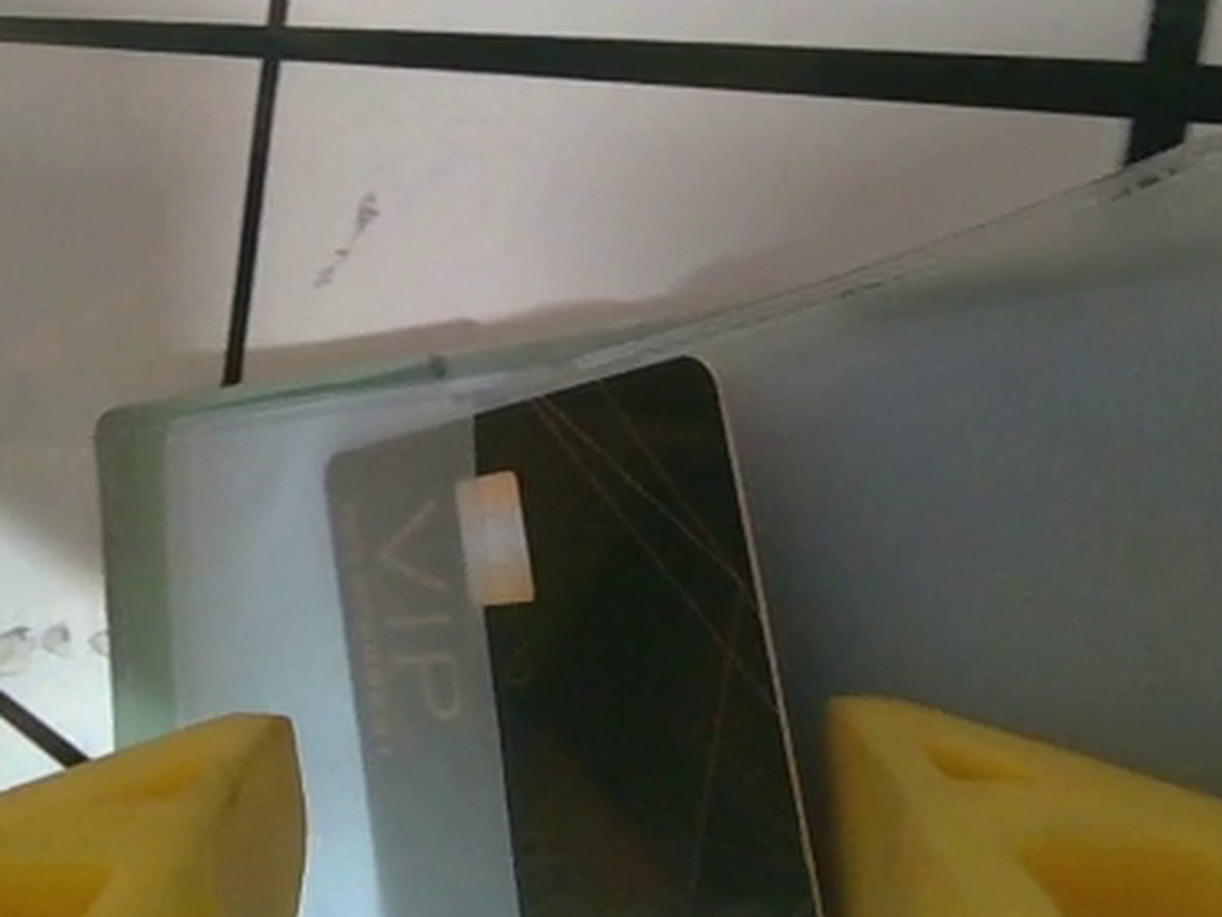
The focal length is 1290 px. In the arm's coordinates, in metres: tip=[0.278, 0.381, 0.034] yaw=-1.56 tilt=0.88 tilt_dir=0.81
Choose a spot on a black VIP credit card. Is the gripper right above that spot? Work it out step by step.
Black VIP credit card: at (547, 567)
Where the gripper would land: (634, 752)
Offset right in the picture ≈ -0.008 m
Offset up in the picture ≈ 0.014 m
Picture right, in the arm's axes = (cos(yaw), sin(yaw)) = (cos(-1.56), sin(-1.56)) = (0.011, -1.000)
Picture up, in the arm's axes = (-sin(yaw), cos(yaw)) = (1.000, 0.011)
Move = offset right × picture right + offset up × picture up = -0.008 × (0.011, -1.000) + 0.014 × (1.000, 0.011) = (0.014, 0.008) m
Goal = tip + move = (0.278, 0.381) + (0.014, 0.008) = (0.292, 0.389) m
Distance to move = √(0.014² + 0.008²) = 0.016 m
Lined up (within 0.02 m)? 0.016 < 0.02, so yes
